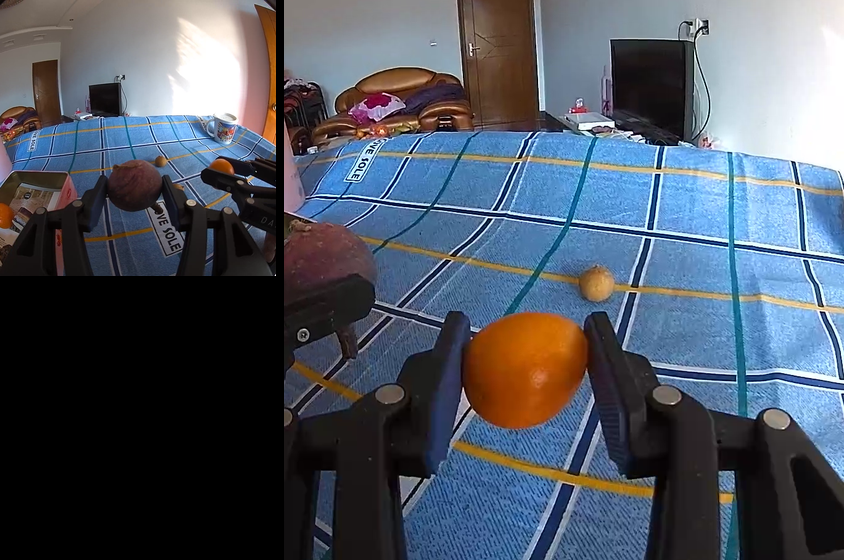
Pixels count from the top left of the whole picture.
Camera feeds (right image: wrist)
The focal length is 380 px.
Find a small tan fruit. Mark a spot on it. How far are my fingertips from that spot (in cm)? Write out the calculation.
Where the fingertips would meet: at (527, 328), depth ~ 12.9 cm
Small tan fruit: at (595, 282), depth ~ 25.7 cm
Forward = object depth - fingertip depth = 25.7 - 12.9 = 12.8 cm
Right of the fingertips ~ 4.8 cm
Down from the fingertips ~ 0.4 cm
Distance = sqrt(forward**2 + right**2 + down**2) = sqrt(12.8**2 + 4.8**2 + 0.4**2) = 13.7 cm
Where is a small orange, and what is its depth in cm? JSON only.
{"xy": [526, 371], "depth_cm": 9.5}
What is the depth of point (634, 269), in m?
0.292
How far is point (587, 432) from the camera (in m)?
0.167
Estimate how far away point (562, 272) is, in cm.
29.8
